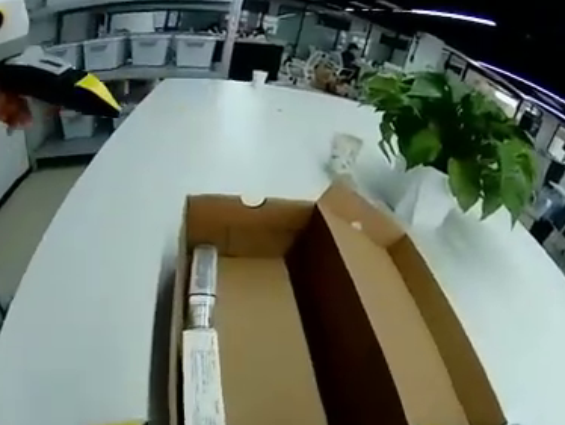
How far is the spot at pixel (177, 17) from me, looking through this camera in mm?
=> 3745 mm
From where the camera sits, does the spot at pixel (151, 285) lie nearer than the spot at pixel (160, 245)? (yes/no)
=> yes
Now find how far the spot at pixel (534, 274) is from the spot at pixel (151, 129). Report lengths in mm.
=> 1006 mm
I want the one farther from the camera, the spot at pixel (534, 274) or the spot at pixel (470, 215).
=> the spot at pixel (470, 215)
